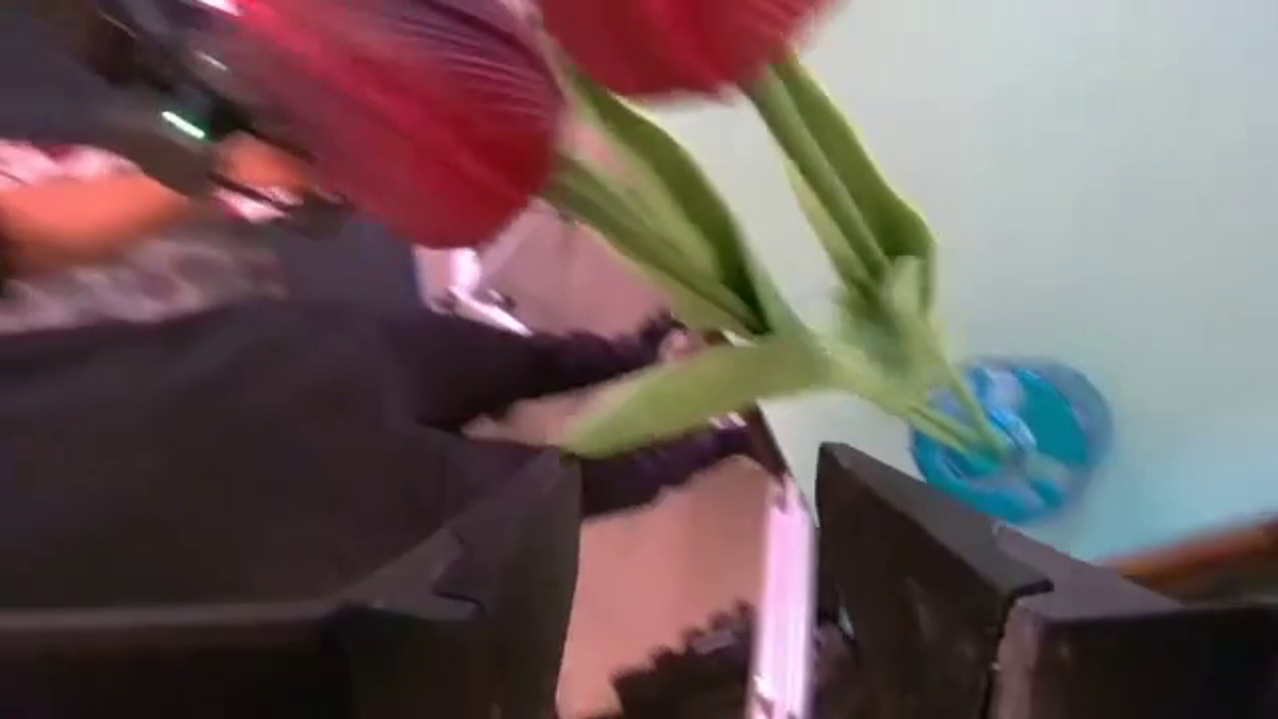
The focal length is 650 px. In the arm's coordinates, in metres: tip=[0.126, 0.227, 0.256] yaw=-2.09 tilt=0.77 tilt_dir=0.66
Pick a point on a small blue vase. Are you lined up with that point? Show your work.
Small blue vase: pixel (1045, 408)
Where the gripper would land if lowered vertically: (1028, 367)
Offset right in the picture: about 0.011 m
Offset up in the picture: about -0.015 m
Picture right, in the arm's axes = (cos(yaw), sin(yaw)) = (cos(-2.09), sin(-2.09)) = (-0.496, -0.868)
Picture up, in the arm's axes = (-sin(yaw), cos(yaw)) = (0.868, -0.496)
Move = offset right * picture right + offset up * picture up = 0.011 * (-0.496, -0.868) + (-0.015) * (0.868, -0.496) = (-0.018, -0.002) m
New position = tip + move = (0.126, 0.227) + (-0.018, -0.002) = (0.108, 0.225) m
Length of the move = sqrt((-0.018)^2 + (-0.002)^2) = 0.018 m
Lined up (within 0.02 m)? 0.018 < 0.02, so yes
